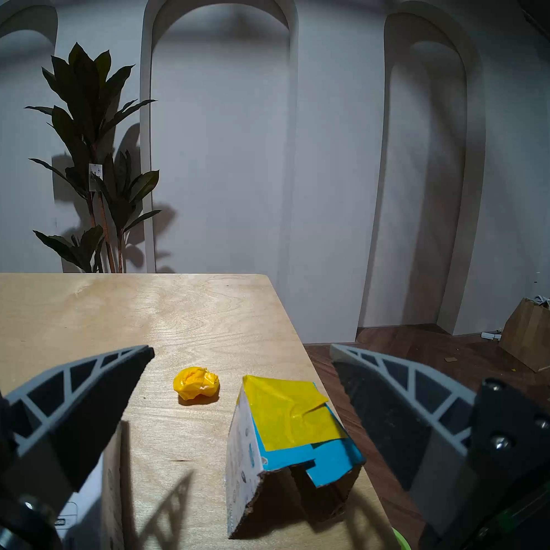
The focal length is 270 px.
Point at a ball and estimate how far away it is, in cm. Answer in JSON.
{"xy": [197, 384], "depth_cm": 20.2}
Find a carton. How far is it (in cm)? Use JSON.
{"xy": [88, 496], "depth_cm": 9.2}
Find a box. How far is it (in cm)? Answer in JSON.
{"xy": [288, 422], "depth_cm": 11.8}
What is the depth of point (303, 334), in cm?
168.3
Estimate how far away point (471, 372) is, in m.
1.337
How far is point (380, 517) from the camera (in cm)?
12.0
